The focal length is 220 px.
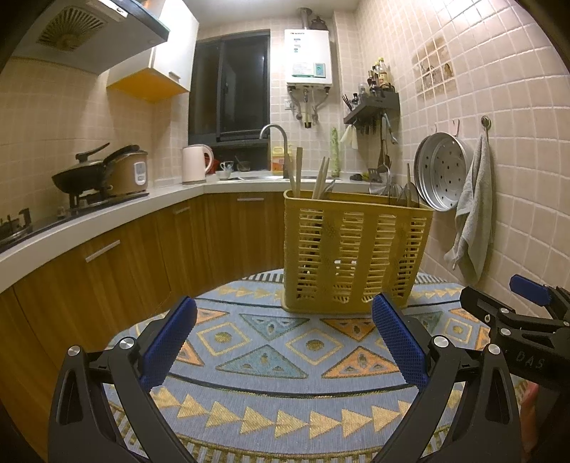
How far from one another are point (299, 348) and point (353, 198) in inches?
8.18

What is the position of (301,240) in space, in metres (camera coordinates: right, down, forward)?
(0.017, 0.004, 0.242)

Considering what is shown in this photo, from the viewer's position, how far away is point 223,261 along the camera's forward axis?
1253mm

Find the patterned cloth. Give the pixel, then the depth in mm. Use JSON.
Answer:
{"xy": [271, 360], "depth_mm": 196}

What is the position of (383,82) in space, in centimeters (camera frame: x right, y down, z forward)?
(51.1, -80.7, 85.0)

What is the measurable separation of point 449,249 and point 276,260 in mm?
892

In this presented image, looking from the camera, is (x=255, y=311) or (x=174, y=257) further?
(x=174, y=257)

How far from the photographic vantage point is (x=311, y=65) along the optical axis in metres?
1.25

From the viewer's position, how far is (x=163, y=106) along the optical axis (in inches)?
48.88

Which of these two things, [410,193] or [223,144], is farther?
[223,144]

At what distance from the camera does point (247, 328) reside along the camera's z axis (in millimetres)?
239

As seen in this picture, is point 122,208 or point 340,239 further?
point 122,208

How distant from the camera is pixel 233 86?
1.49m

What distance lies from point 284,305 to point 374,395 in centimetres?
16.6

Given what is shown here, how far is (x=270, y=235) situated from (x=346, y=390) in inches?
41.30

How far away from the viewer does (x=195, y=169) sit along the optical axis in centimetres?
119.6

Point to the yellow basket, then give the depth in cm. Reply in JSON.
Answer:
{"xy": [353, 253], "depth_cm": 24.1}

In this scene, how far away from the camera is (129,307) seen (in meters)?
0.53

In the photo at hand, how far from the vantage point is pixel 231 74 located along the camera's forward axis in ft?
4.76
